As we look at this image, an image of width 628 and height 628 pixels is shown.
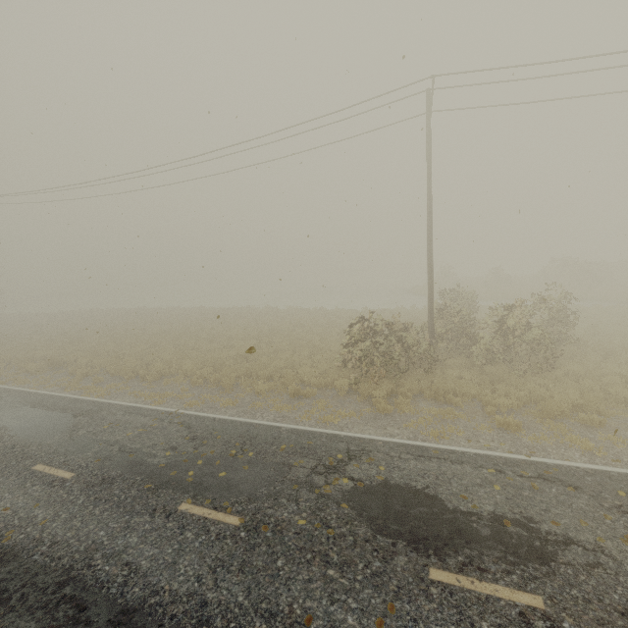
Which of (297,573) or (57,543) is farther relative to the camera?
(57,543)

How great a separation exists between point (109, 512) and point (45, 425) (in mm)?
6332

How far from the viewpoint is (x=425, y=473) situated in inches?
283

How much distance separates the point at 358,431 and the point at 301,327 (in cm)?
1445

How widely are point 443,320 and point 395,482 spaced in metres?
9.61

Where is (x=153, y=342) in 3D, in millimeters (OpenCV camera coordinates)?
(-10362, 1870, 20281)

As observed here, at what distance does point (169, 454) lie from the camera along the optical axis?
28.0 ft

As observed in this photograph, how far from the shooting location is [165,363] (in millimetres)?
16969

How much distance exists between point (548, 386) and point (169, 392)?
48.3ft

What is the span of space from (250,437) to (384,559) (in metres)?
5.01

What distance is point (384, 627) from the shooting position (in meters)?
4.29

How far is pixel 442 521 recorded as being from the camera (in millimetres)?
5852

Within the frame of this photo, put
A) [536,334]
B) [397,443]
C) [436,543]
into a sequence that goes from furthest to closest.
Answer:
[536,334] > [397,443] > [436,543]

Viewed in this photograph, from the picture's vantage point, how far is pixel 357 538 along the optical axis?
18.5 feet

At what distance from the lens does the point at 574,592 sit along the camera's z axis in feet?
14.9

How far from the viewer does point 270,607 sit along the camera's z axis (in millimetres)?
4637

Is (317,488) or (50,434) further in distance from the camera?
(50,434)

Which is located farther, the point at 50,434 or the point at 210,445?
the point at 50,434

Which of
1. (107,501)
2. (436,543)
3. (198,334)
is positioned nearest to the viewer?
(436,543)

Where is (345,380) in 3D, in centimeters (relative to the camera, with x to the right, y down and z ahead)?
(128, 265, 1257)

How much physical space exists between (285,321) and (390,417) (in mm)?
14623

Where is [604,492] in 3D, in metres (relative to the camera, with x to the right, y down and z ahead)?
(5.84, 3.58, 6.30)
